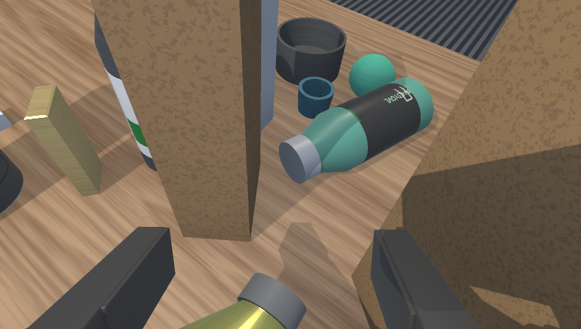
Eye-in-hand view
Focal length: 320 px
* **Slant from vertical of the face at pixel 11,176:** 0 deg
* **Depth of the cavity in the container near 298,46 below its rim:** 28 mm
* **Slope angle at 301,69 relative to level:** 89 deg
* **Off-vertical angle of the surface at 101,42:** 20 deg
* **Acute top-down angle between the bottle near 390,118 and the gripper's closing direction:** 36 deg
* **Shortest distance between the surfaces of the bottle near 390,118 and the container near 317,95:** 17 mm
